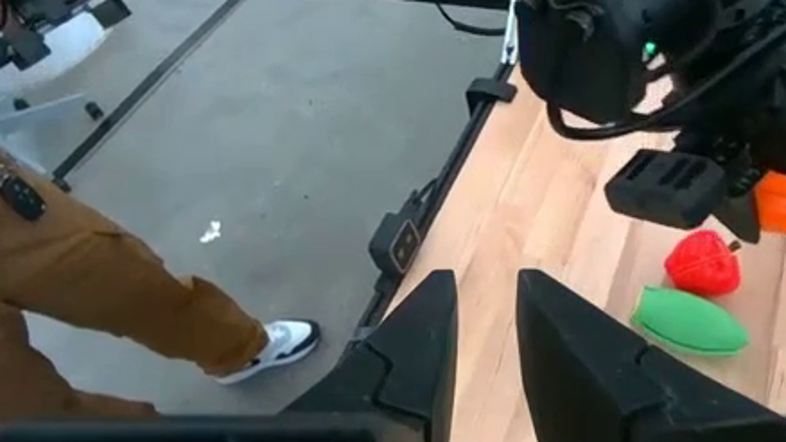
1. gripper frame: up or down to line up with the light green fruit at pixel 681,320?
down
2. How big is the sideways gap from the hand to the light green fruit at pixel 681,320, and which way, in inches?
7 to the right
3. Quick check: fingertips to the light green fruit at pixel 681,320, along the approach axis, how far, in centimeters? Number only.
31
